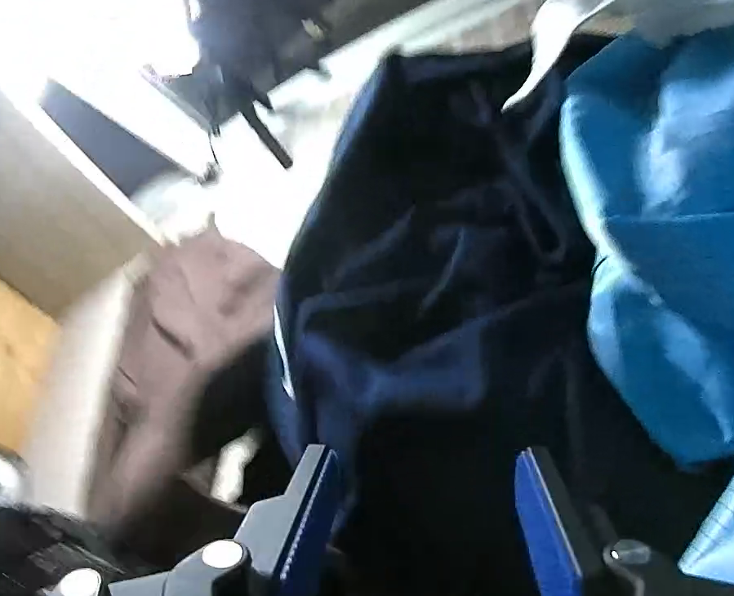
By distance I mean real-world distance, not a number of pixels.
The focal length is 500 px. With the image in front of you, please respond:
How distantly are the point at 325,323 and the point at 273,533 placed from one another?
108 mm

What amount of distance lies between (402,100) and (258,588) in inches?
9.03

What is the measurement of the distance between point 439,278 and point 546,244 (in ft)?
0.147

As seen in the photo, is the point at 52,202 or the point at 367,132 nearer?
the point at 367,132

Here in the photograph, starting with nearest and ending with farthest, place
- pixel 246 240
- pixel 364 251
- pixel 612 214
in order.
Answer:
pixel 612 214 < pixel 364 251 < pixel 246 240

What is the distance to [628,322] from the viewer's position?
0.135 meters

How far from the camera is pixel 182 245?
716 millimetres

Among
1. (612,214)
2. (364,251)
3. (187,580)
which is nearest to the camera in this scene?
(187,580)

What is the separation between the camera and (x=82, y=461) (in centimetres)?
67.3

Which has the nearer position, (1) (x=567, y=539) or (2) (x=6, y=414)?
(1) (x=567, y=539)

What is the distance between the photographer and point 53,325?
1.121 meters

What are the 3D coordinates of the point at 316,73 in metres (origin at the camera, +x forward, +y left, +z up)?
(0.678, 0.080, 0.327)

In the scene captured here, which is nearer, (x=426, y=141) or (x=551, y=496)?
(x=551, y=496)

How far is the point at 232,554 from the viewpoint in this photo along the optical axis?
77mm

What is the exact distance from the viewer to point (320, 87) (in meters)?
0.668

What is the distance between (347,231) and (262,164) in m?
0.511

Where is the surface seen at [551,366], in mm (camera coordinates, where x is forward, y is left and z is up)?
(165, -64, -24)

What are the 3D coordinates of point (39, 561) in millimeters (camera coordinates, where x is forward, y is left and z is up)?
(163, 149, -111)

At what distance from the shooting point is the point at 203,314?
1.973 ft

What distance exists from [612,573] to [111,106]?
85.6cm

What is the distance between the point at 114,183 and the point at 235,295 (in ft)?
1.636

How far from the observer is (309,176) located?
1.898 feet

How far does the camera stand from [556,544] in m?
0.078
